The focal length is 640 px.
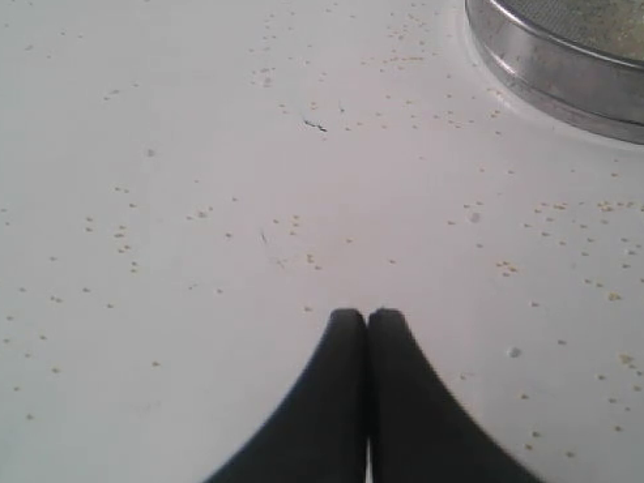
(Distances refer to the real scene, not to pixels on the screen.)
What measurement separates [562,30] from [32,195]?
279 millimetres

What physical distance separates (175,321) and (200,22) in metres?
0.201

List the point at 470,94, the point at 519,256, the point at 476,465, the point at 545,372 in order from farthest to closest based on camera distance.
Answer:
the point at 470,94 > the point at 519,256 > the point at 545,372 > the point at 476,465

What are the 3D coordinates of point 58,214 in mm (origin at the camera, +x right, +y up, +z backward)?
(-120, 13, -302)

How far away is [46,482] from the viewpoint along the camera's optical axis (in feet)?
0.758

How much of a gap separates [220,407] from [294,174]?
0.365ft

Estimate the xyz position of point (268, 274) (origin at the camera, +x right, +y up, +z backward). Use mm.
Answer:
(-22, -14, -269)

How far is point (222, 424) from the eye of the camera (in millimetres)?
235

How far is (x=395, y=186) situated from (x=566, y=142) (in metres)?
0.083

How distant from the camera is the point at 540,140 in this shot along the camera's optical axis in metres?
0.295

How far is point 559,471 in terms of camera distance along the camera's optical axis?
0.211 meters

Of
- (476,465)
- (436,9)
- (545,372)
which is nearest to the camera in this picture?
(476,465)

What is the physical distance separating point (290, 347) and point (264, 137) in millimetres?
115

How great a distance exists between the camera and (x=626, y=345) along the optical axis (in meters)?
0.233

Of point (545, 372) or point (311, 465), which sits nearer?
point (311, 465)

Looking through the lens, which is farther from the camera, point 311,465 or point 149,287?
point 149,287

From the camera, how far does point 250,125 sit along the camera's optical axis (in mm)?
322

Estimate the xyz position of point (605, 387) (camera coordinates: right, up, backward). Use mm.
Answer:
(98, -50, -225)

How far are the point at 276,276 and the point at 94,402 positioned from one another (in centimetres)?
8.0

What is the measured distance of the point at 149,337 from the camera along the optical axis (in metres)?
0.258

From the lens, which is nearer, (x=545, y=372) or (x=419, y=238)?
(x=545, y=372)

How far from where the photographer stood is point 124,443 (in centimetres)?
23.6

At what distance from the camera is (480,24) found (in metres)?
0.310
